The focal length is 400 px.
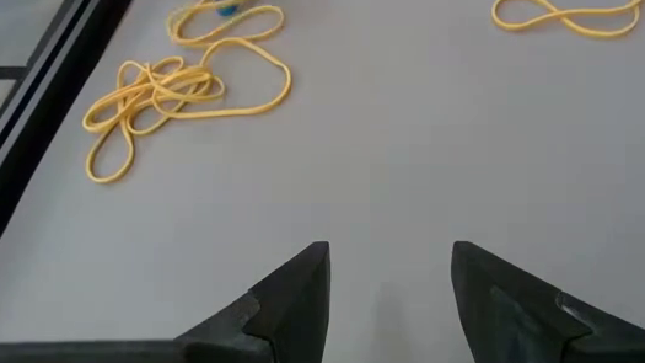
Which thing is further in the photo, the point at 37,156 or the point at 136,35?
the point at 136,35

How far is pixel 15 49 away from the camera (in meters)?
1.80

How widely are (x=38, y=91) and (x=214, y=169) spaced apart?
127mm

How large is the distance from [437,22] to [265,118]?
0.12 metres

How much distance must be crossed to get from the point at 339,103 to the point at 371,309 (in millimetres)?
113

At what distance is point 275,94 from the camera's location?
23.6 centimetres

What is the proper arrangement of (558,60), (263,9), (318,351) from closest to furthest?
1. (318,351)
2. (558,60)
3. (263,9)

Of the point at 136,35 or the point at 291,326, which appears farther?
the point at 136,35

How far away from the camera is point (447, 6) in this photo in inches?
9.51

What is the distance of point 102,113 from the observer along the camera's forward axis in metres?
0.25

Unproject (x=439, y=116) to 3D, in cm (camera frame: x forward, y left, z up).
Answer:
(20.6, -6.1, 3.4)

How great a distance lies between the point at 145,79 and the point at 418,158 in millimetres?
178

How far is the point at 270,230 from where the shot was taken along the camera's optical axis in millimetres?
195

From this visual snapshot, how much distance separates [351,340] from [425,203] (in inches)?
2.74

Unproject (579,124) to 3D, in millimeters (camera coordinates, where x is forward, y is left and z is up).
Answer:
(186, -126, 28)

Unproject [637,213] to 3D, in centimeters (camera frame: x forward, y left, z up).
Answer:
(16.1, -13.7, -1.4)

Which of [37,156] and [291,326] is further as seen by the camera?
[37,156]

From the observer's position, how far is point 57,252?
8.41 inches

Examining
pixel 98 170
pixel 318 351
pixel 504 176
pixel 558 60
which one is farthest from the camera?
pixel 98 170

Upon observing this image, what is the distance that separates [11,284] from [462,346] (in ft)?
0.72

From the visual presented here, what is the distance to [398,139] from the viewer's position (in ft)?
0.67

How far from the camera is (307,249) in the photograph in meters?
0.10

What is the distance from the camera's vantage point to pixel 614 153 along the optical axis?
17.5cm
